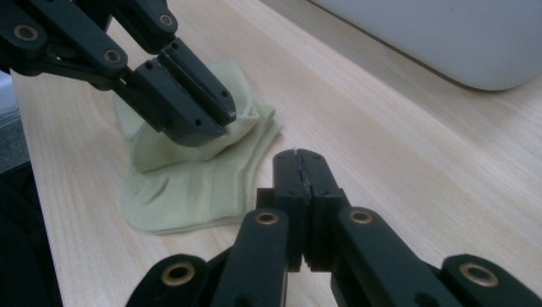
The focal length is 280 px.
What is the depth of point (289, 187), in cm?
7.4
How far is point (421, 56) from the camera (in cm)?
18.7
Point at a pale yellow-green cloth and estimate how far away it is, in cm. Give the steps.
Pixel: (188, 191)
Edge pixels: (131, 152), (272, 141)
Span in pixels = √((272 - 131)² + (152 - 141)²) = 141 px
Actual span ≈ 8.2 cm
Depth = focal length × actual span / span in pixels = 280 × 8.2 / 141 = 16.3 cm
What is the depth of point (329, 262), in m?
0.07
